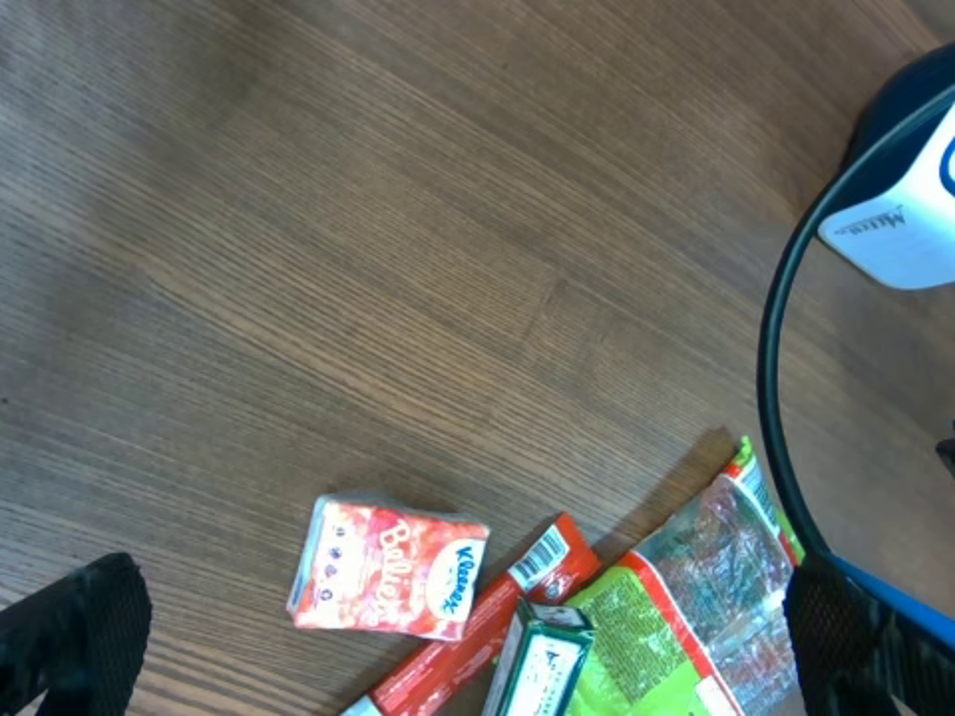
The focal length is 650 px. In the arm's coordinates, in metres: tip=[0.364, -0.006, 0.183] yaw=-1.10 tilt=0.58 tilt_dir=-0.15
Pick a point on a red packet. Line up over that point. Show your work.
Red packet: pixel (392, 557)
Going straight down, the gripper lands at: (305, 441)
Gap right in the image ≈ 0.031 m
Gap up in the image ≈ -0.044 m
Image right, in the arm's axes = (cos(yaw), sin(yaw)) = (cos(-1.10), sin(-1.10)) = (0.454, -0.891)
Image up, in the arm's axes = (-sin(yaw), cos(yaw)) = (0.891, 0.454)
Move = gap right × image right + gap up × image up = 0.031 × (0.454, -0.891) + (-0.044) × (0.891, 0.454) = (-0.025, -0.048) m
Goal = tip + move = (0.364, -0.006) + (-0.025, -0.048) = (0.339, -0.054) m
Distance to move = √((-0.025)² + (-0.048)²) = 0.054 m
Already lined up (within 0.02 m)? 0.054 ≥ 0.02, so no
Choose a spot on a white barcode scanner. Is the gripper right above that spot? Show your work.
White barcode scanner: pixel (944, 201)
Going straight down, the gripper lands at: (305, 441)
Gap right in the image ≈ 0.314 m
Gap up in the image ≈ 0.121 m
Image right, in the arm's axes = (cos(yaw), sin(yaw)) = (cos(-1.10), sin(-1.10)) = (0.454, -0.891)
Image up, in the arm's axes = (-sin(yaw), cos(yaw)) = (0.891, 0.454)
Move = gap right × image right + gap up × image up = 0.314 × (0.454, -0.891) + 0.121 × (0.891, 0.454) = (0.250, -0.225) m
Goal = tip + move = (0.364, -0.006) + (0.250, -0.225) = (0.614, -0.231) m
Distance to move = √(0.250² + (-0.225)²) = 0.336 m
Lined up (within 0.02 m)? 0.336 ≥ 0.02, so no
